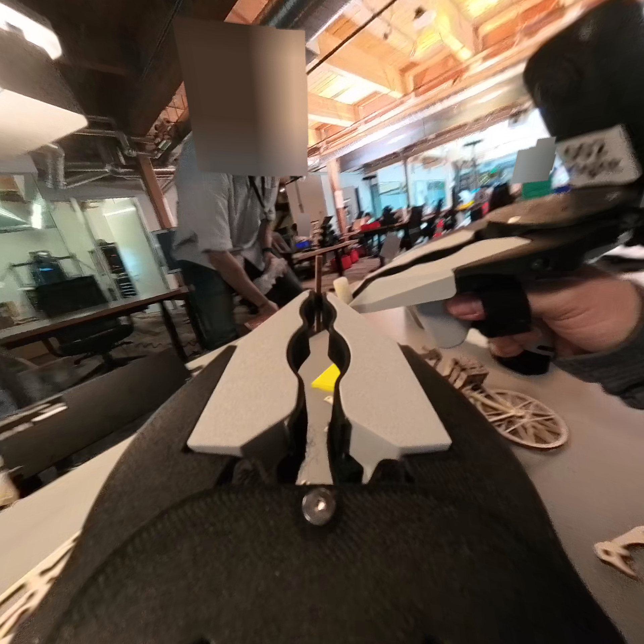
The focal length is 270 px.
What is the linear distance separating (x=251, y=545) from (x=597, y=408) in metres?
0.328

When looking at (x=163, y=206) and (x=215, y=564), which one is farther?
(x=163, y=206)

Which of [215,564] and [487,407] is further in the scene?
[487,407]

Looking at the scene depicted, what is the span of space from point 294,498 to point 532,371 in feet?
1.037

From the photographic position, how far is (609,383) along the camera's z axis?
16.2 centimetres

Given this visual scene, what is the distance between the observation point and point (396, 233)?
178.11 inches

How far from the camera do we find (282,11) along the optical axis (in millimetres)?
2286

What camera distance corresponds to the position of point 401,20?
3.837 meters

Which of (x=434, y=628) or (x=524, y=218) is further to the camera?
(x=524, y=218)

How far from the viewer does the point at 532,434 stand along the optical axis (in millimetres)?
226

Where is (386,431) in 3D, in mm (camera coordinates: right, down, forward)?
(16, 27, 68)

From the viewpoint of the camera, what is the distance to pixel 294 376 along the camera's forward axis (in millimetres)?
83

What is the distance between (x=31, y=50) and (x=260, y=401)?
0.526 meters

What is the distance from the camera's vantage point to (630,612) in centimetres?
12.8

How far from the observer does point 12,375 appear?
46.8 cm

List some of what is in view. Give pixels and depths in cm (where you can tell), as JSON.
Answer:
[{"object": "person", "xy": [226, 244]}, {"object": "peg", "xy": [340, 289]}, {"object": "spoked wooden wheel", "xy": [516, 421], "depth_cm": 23.5}]

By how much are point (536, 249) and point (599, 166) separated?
0.246ft

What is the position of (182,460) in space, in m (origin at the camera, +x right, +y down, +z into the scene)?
(-0.032, 0.031, 0.061)
